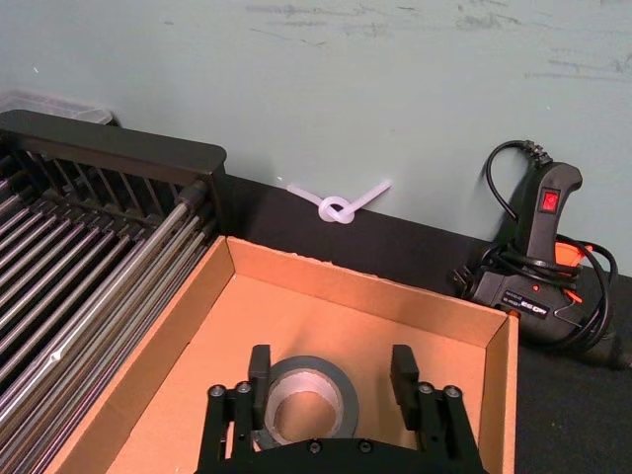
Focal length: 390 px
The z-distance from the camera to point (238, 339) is 26.6 cm.
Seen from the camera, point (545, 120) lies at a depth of 23.5 cm.
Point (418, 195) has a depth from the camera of 31.5 cm.
